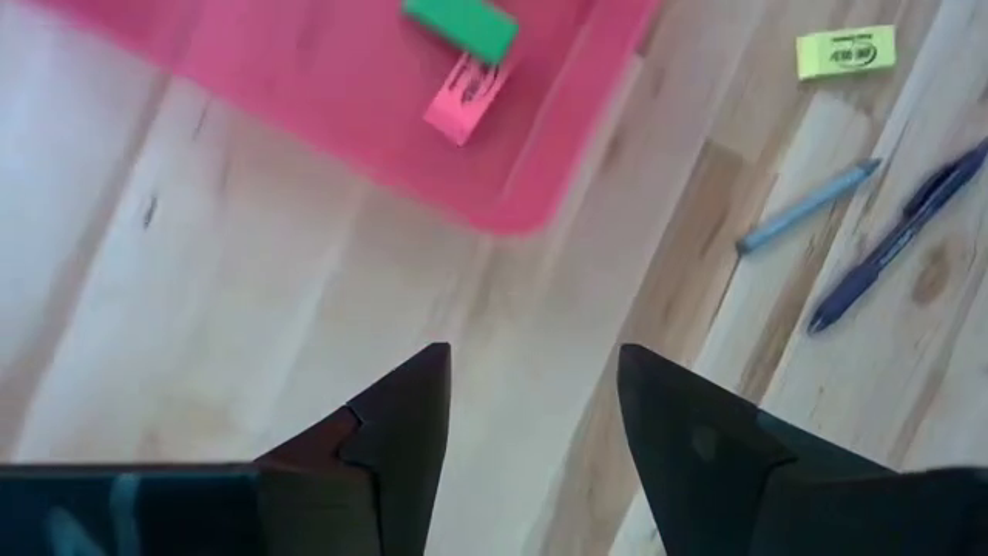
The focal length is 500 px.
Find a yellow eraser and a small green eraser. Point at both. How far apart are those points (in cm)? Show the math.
Yellow eraser: pixel (849, 51), depth: about 24.8 cm
Small green eraser: pixel (496, 28), depth: about 20.9 cm
Difference across the image: about 17.7 cm
Depth difference = 24.8 - 20.9 = 3.9 cm
Total distance = sqrt(difference across the image^2 + depth difference^2) = sqrt(17.7^2 + 3.9^2) = 18.1 cm
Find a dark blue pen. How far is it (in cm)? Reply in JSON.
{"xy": [954, 175], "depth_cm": 25.9}
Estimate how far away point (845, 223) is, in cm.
26.0
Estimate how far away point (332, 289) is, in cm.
22.3
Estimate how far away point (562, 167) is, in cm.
23.3
